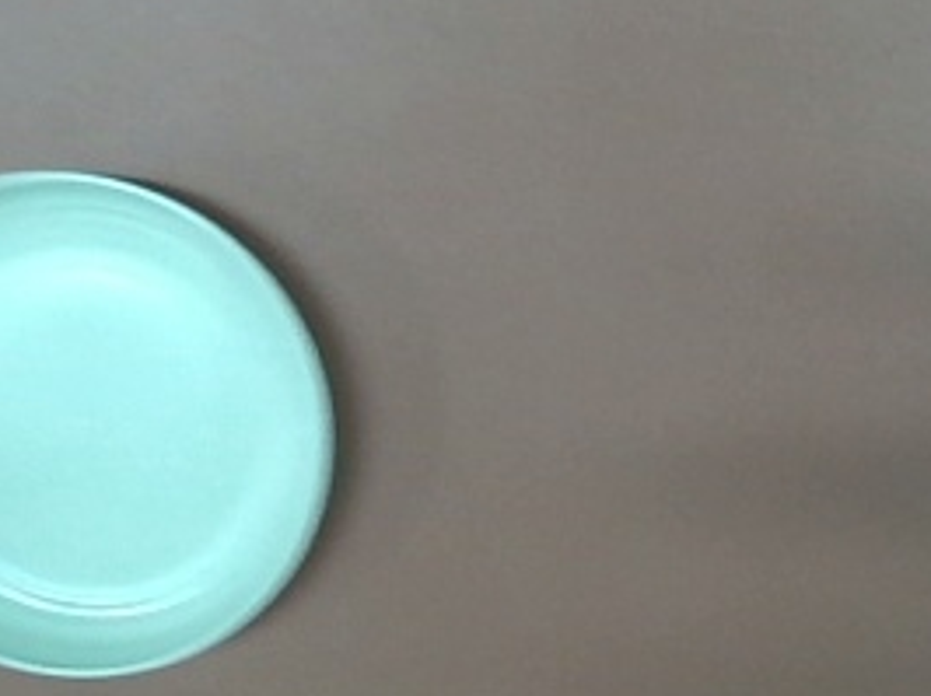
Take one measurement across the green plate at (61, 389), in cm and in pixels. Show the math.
Actual size ≈ 19.8 cm
Edges: (44, 670), (89, 175)
Size in the image = sqrt((89 - 44)^2 + (670 - 175)^2) = 497 px
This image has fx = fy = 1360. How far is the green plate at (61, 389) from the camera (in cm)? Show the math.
Distance = focal length * actual size / size in the image = 1360 * 19.8 / 497 = 54.2 cm
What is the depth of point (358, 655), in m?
0.561
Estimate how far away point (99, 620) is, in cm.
54.4
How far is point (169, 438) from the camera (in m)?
0.538
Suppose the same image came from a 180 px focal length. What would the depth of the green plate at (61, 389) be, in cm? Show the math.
Distance = focal length * actual size / size in the image = 180 * 19.8 / 497 = 7.2 cm
